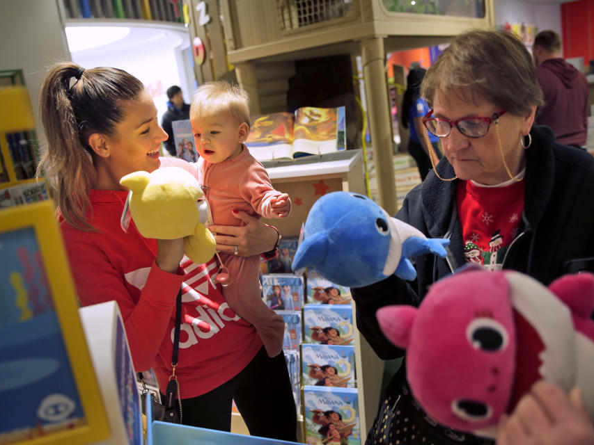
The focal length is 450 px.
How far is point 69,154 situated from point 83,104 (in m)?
0.11

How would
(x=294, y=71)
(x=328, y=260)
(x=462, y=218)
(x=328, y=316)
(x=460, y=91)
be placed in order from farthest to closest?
(x=294, y=71)
(x=328, y=316)
(x=462, y=218)
(x=460, y=91)
(x=328, y=260)

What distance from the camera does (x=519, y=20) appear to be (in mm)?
8154

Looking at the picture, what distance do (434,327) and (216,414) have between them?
893 mm

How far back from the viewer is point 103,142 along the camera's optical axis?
100 centimetres

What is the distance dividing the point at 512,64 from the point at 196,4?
2623mm

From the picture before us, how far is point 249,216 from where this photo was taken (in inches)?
50.7

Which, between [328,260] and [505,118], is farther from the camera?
[505,118]

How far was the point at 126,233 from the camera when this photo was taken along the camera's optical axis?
3.28 feet

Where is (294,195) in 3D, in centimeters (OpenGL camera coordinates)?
(-1, 12, -202)

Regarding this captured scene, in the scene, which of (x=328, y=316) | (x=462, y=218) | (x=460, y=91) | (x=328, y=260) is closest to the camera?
(x=328, y=260)

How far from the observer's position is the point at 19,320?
447 millimetres

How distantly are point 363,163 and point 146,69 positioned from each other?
3.70m

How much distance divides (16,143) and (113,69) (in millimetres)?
485

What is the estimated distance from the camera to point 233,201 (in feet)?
4.24

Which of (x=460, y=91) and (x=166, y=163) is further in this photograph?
(x=166, y=163)

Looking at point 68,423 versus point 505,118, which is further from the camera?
point 505,118

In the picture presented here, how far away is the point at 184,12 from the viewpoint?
350 cm

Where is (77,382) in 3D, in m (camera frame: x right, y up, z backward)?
(-0.23, -0.17, -0.47)

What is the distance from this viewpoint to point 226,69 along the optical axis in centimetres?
285

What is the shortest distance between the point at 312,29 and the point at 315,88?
1.41 ft

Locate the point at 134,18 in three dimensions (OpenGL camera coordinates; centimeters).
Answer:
(-135, 170, -374)

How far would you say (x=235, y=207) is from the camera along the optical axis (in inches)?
51.0
